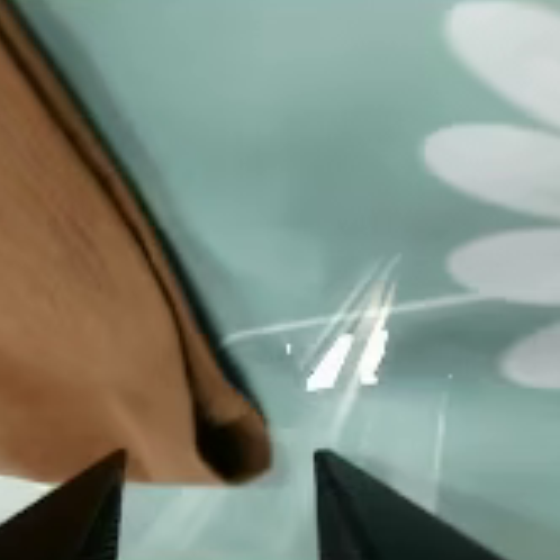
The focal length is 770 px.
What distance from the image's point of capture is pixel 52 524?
0.14 m

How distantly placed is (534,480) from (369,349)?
0.159 ft

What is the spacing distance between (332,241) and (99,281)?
0.222 feet

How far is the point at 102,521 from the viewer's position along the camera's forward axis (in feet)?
0.53

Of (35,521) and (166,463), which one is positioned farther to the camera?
(166,463)

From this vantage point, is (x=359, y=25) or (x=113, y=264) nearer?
(x=359, y=25)

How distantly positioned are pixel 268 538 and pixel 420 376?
109 mm

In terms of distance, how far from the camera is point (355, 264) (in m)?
0.17

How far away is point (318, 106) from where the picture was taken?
0.486ft

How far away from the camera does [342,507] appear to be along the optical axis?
167mm

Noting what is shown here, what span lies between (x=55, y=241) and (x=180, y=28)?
7.0cm

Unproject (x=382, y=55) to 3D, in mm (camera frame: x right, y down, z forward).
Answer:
(17, -38, 136)

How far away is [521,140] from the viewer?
13.5 centimetres

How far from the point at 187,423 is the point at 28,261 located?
0.06 meters

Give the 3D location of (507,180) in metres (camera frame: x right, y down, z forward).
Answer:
(0.039, -0.017, 0.140)

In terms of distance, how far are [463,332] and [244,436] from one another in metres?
0.08

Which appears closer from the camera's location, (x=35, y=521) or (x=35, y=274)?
(x=35, y=521)

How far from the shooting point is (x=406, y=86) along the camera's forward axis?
0.14 metres

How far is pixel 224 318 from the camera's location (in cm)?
19.8

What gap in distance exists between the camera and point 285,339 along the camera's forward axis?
19.2 centimetres

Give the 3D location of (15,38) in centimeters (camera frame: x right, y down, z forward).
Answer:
(-5.8, -5.2, 16.7)
